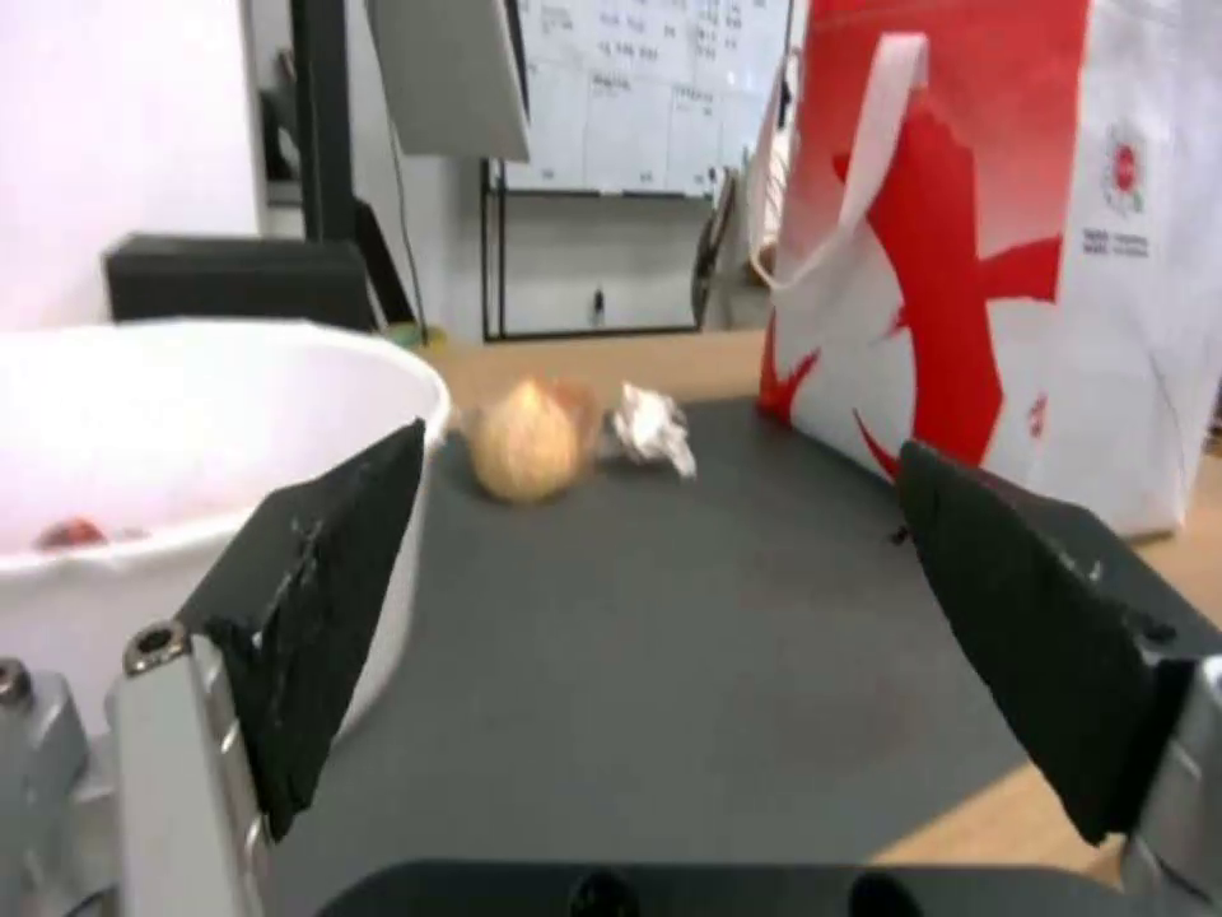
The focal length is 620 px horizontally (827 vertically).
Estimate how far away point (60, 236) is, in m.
0.562
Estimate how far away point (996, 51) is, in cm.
35.1
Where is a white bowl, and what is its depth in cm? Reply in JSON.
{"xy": [159, 428], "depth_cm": 32.9}
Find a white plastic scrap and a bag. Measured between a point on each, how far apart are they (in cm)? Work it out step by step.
White plastic scrap: at (647, 422), depth ≈ 45.7 cm
Bag: at (994, 284), depth ≈ 37.3 cm
Difference in the image plane ≈ 21.5 cm
Depth difference = 45.7 - 37.3 = 8.4 cm
Straight-line distance = sqrt(difference in the image plane^2 + depth difference^2) = sqrt(21.5^2 + 8.4^2) = 23.1 cm
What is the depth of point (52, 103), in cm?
53.8
